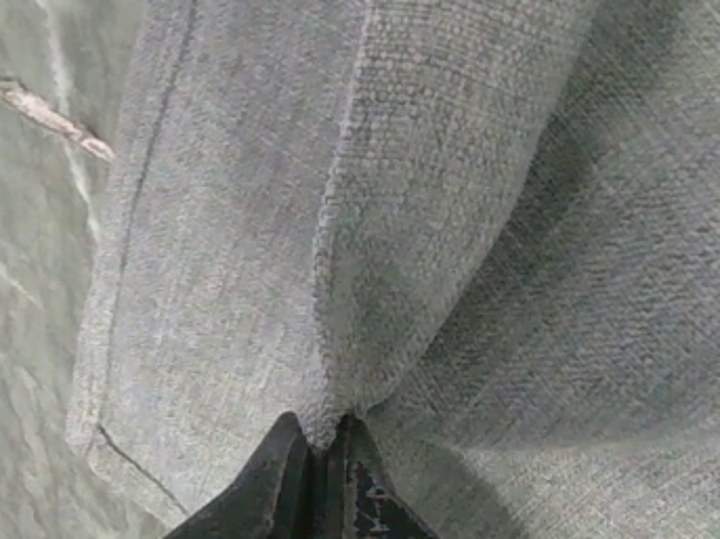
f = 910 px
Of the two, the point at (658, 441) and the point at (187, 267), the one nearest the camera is the point at (658, 441).
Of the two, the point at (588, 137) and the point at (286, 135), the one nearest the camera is the point at (588, 137).
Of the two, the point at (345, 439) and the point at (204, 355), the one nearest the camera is the point at (345, 439).
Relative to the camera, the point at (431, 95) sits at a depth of 134 millimeters.
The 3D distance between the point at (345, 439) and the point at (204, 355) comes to 83 millimeters.
